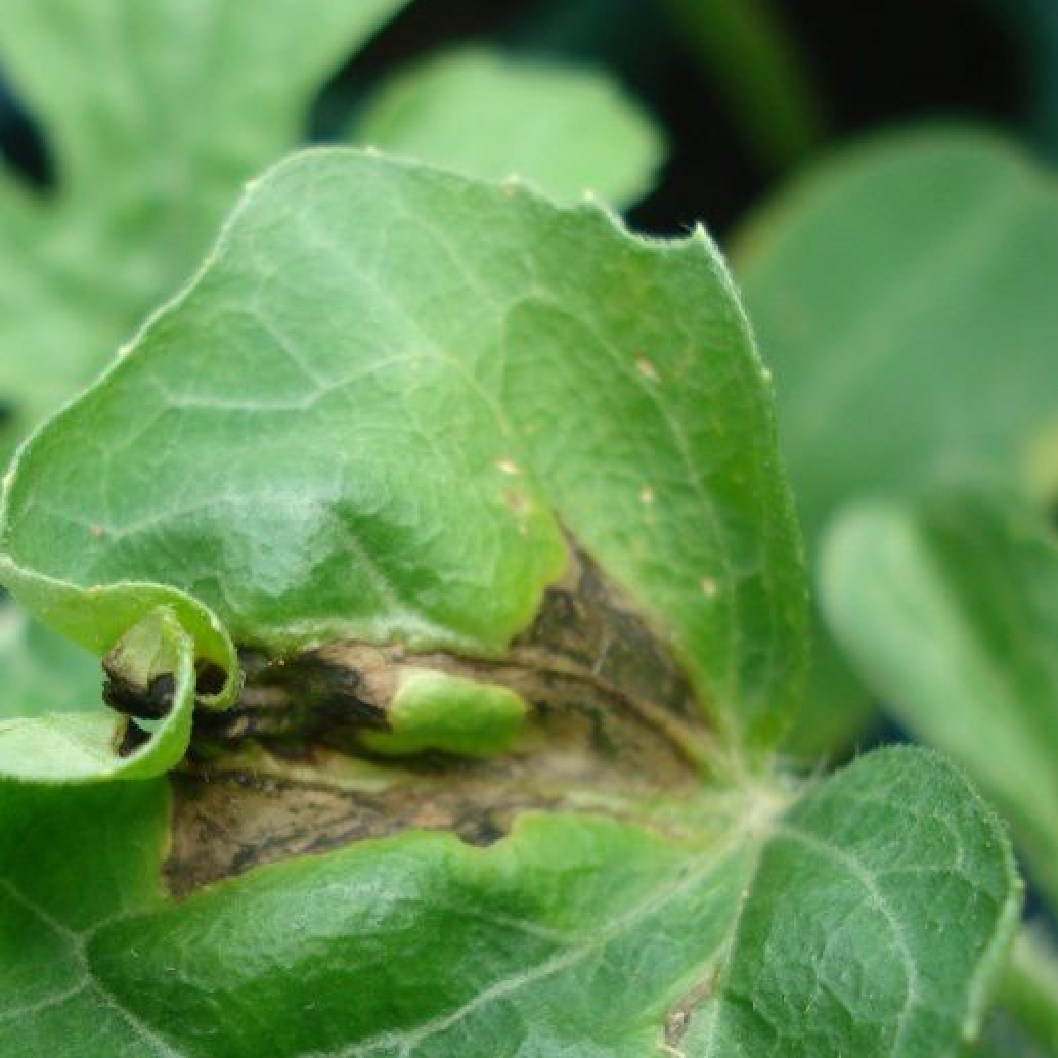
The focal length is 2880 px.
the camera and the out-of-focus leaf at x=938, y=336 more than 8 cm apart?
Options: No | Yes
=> Yes
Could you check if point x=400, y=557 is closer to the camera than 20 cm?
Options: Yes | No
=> Yes
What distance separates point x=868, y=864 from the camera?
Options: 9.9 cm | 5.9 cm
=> 9.9 cm
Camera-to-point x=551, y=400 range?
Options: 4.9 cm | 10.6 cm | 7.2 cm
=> 10.6 cm
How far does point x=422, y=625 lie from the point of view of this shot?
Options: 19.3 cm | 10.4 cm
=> 10.4 cm
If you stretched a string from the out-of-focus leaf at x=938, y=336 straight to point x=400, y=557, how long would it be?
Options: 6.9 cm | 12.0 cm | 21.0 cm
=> 6.9 cm
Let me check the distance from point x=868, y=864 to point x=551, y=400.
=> 2.1 cm
